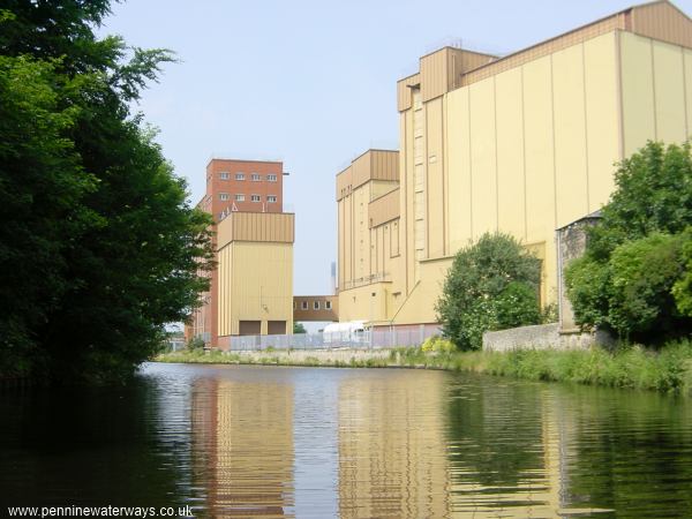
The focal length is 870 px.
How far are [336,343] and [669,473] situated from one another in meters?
63.9

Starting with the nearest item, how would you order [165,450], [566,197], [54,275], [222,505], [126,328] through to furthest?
[222,505] → [165,450] → [54,275] → [126,328] → [566,197]

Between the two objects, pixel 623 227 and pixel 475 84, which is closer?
pixel 623 227

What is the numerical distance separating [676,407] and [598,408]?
1421mm

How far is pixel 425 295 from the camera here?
220 feet

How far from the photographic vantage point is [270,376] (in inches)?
1535

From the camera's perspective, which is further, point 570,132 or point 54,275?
point 570,132

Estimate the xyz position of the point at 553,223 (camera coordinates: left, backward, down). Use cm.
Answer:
(-1291, -5431, -227)

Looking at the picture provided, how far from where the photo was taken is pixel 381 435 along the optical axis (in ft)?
39.3

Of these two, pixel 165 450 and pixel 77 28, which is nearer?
pixel 165 450

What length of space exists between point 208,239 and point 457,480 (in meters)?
31.5

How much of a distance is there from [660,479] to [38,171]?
10549 mm

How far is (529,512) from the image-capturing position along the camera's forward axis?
6.17 metres

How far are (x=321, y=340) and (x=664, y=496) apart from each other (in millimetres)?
68305

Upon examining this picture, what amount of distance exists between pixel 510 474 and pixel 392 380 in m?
25.1

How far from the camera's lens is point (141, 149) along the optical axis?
84.3ft

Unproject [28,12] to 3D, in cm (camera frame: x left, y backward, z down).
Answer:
(738, -2022, -574)

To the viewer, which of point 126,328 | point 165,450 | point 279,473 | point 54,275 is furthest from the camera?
point 126,328

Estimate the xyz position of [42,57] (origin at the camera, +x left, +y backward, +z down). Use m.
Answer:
(7.27, -20.84, -4.84)

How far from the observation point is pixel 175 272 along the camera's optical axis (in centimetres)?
3609

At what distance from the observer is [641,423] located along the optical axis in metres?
12.9

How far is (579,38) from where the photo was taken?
5412 cm

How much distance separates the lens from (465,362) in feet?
135
